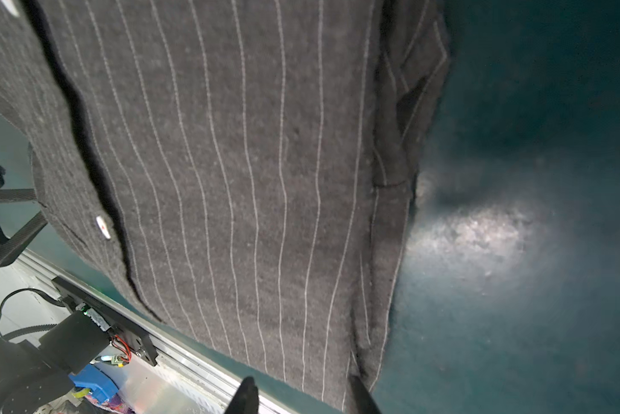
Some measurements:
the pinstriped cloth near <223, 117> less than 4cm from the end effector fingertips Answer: no
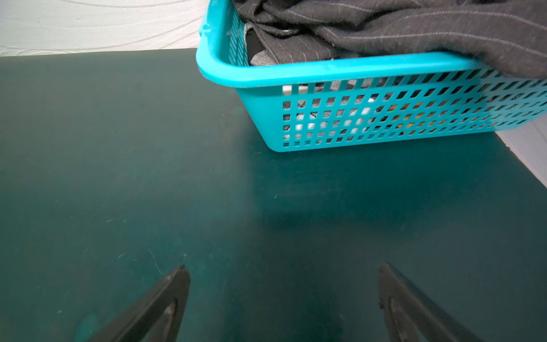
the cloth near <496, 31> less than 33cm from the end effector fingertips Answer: yes
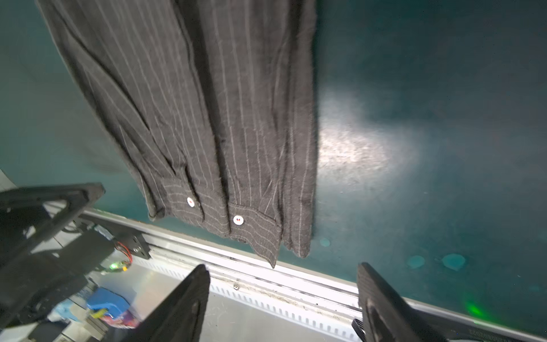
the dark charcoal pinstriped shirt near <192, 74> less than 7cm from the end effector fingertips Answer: no
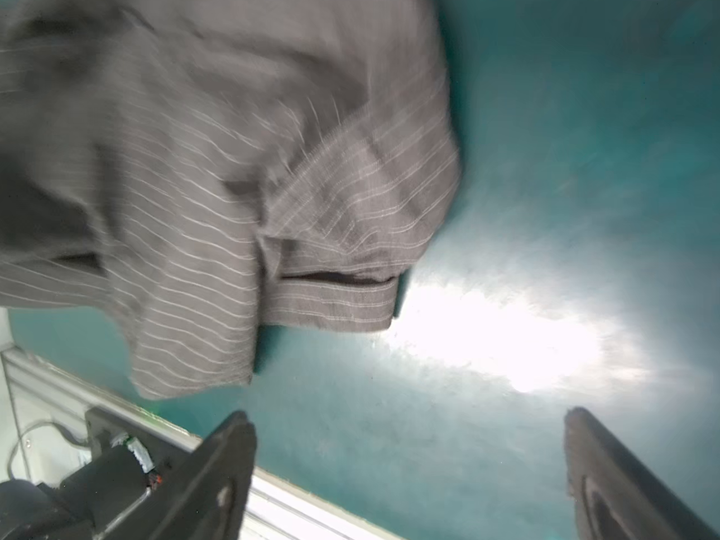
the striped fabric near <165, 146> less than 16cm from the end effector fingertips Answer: no
